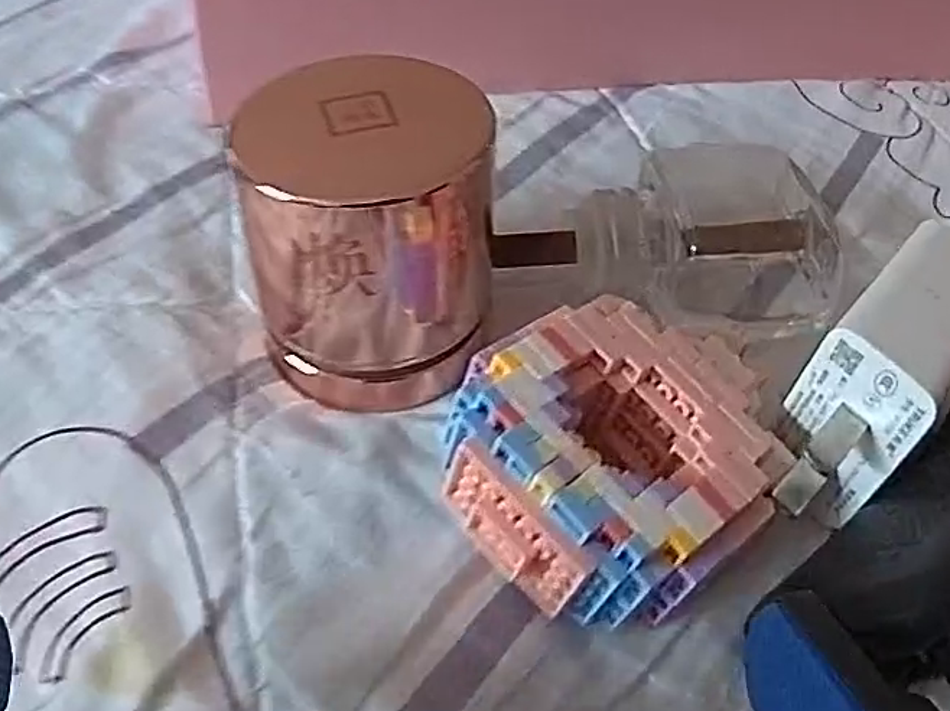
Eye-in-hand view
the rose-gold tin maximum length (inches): 2.6
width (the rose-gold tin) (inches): 1.6
